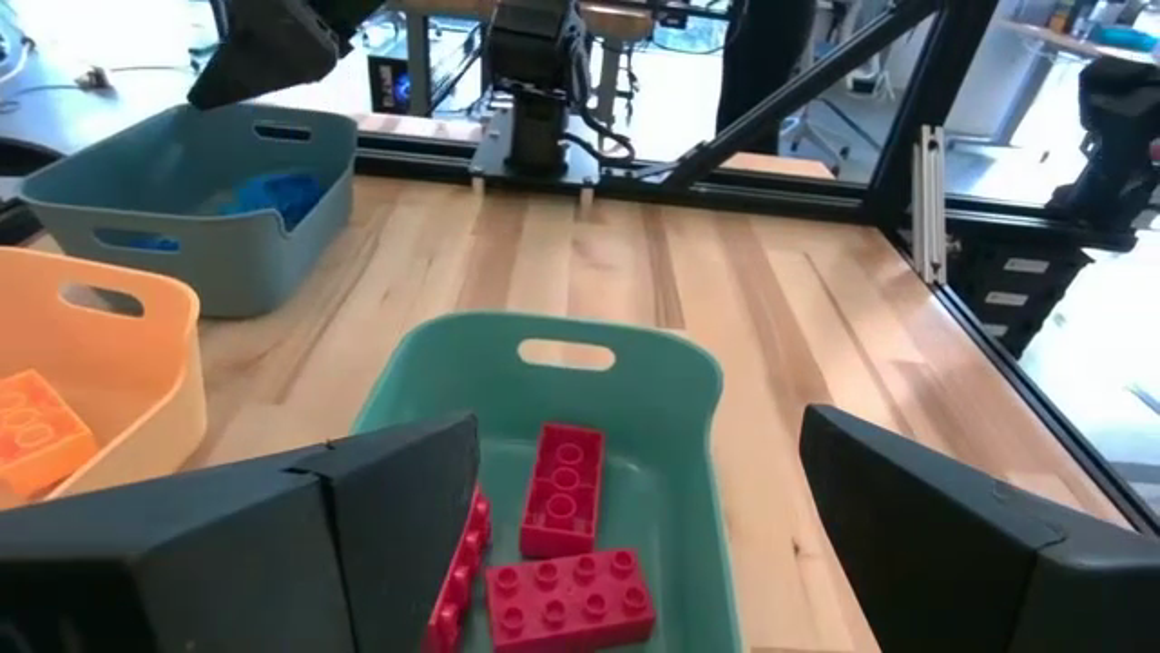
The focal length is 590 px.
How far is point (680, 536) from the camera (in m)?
0.27
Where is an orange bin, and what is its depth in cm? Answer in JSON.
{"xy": [115, 360], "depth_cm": 30.3}
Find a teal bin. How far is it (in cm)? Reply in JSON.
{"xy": [457, 370], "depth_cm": 28.8}
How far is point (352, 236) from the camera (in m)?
0.49
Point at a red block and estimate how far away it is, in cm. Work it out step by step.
Pixel: (570, 604)
Edges: (490, 616), (648, 593)
Apparent span = sqrt((648 - 490)^2 + (616 - 593)^2) = 160 px
Real span ≈ 6.3 cm
Depth = focal length * real span / apparent span = 590 * 6.3 / 160 = 23.2 cm
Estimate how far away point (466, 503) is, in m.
0.10
